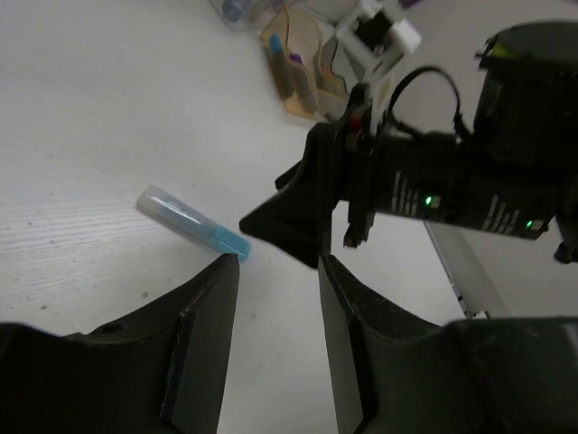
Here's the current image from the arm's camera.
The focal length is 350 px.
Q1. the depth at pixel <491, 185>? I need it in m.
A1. 0.200 m

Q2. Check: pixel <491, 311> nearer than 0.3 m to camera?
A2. No

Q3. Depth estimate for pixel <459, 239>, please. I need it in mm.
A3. 745 mm

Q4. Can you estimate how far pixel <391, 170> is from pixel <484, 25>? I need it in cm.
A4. 66.1 cm

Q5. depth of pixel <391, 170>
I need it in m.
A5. 0.220 m

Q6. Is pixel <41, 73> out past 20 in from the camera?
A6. No

